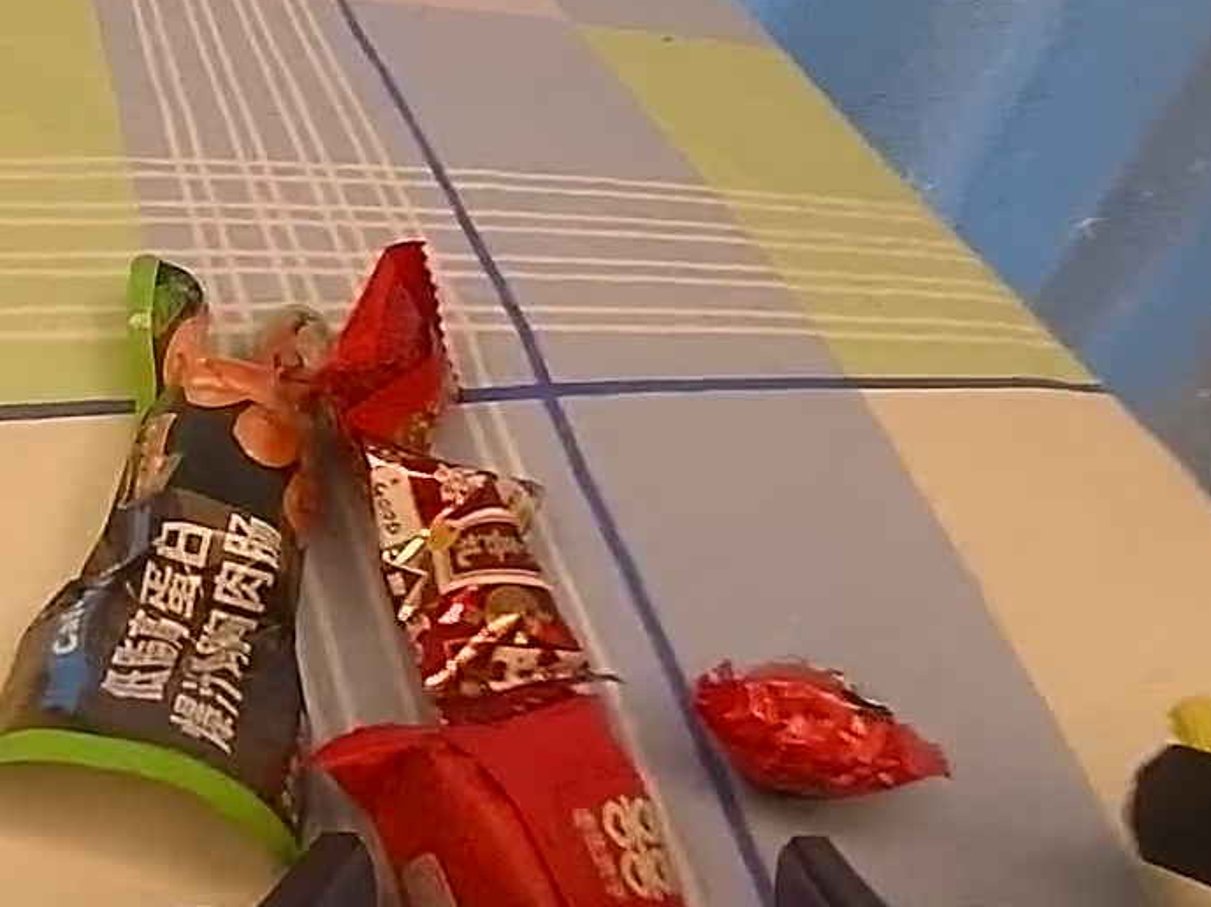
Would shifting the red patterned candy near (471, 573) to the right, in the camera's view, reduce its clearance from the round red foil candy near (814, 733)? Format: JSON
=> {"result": "yes"}
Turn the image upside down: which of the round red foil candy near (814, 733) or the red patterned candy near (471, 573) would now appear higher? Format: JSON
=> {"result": "the round red foil candy"}
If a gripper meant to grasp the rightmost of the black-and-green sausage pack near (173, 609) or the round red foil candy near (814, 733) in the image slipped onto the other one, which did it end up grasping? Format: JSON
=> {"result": "the black-and-green sausage pack"}
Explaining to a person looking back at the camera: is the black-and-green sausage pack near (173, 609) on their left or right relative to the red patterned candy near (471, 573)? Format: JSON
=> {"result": "right"}
